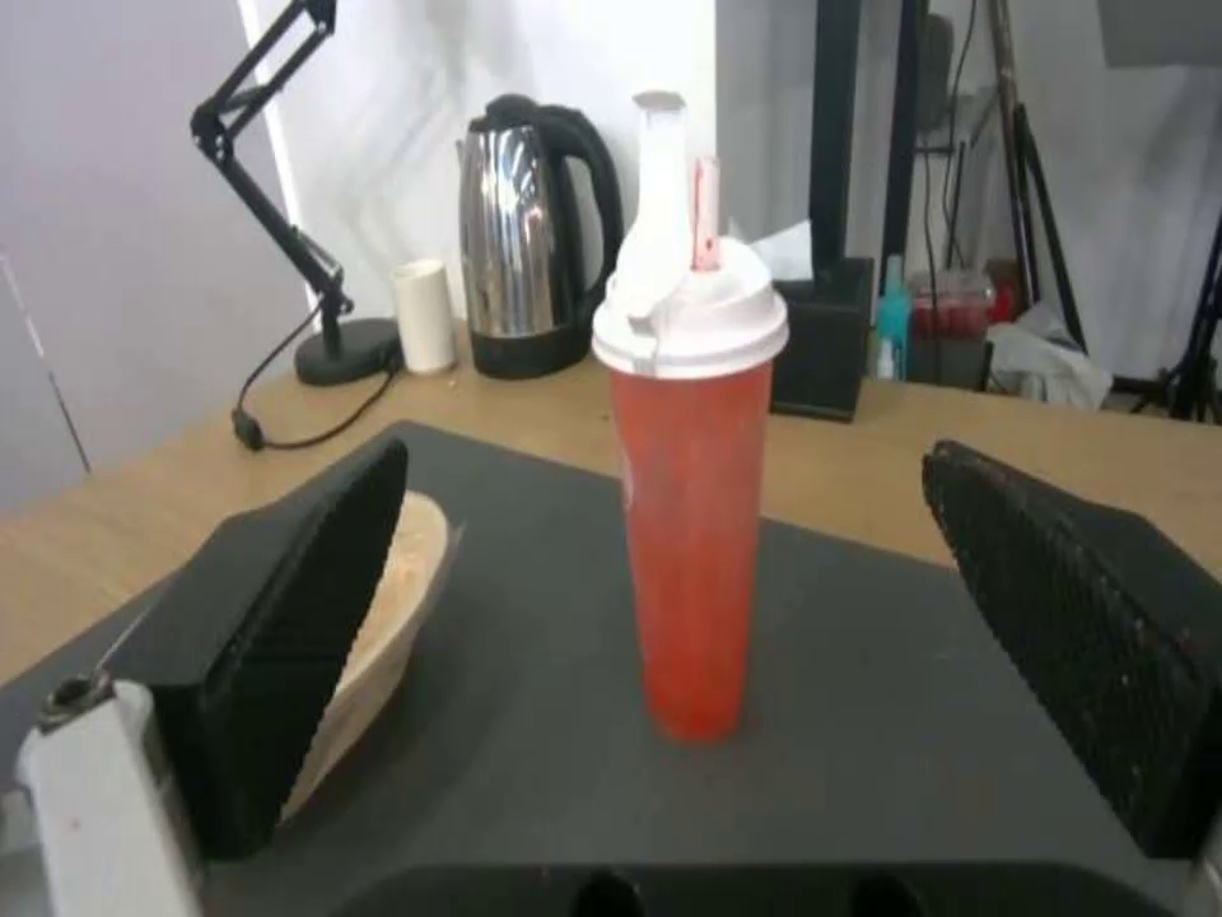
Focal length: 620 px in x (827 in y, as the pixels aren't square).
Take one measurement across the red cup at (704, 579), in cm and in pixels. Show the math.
Physical size ≈ 16.7 cm
Edges: (691, 380), (715, 739)
Size in pixels = √((715 - 691)² + (739 - 380)²) = 360 px
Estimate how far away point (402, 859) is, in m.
0.304
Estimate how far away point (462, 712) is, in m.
0.371
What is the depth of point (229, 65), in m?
1.014
